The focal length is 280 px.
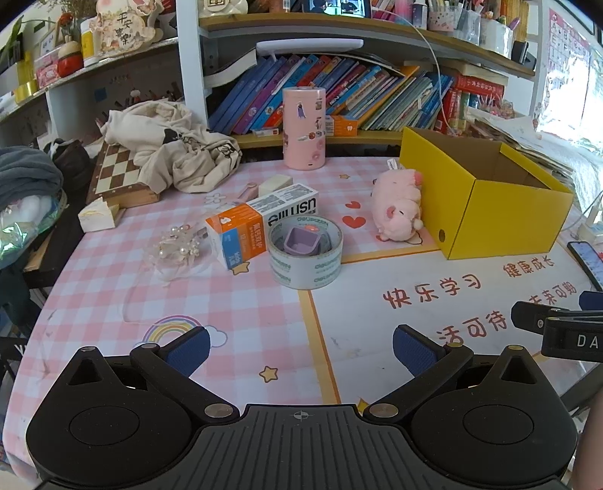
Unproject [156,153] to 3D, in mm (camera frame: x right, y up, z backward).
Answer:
(-247, 181, -407)

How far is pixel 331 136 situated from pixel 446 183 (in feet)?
1.165

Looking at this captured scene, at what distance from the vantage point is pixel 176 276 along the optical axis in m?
0.318

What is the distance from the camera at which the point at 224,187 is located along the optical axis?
49.2 centimetres

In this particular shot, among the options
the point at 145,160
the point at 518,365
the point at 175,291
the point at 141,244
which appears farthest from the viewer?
the point at 145,160

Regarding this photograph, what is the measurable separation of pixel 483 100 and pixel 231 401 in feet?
3.061

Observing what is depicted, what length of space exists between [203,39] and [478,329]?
2.376 feet

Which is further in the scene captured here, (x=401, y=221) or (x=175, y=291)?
(x=401, y=221)

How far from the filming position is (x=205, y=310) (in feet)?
0.922

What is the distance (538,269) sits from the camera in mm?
321

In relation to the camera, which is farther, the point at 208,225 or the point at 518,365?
the point at 208,225

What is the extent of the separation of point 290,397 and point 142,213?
40.3 cm

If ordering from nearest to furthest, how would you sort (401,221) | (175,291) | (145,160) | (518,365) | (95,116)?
(518,365) → (175,291) → (401,221) → (145,160) → (95,116)

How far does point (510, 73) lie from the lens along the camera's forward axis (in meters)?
0.558

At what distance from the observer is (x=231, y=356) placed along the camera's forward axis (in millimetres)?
241

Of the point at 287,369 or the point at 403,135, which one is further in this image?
the point at 403,135

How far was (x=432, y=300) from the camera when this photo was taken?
288 mm

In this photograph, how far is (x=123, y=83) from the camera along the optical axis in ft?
2.004

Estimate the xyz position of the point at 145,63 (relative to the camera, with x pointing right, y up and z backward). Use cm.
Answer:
(-47.3, 59.1, -59.2)

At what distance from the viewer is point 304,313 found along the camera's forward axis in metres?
0.279

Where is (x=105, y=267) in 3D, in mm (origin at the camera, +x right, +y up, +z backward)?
(-280, -10, -329)

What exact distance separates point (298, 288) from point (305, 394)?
119mm

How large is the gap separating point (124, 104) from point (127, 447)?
84.2 centimetres
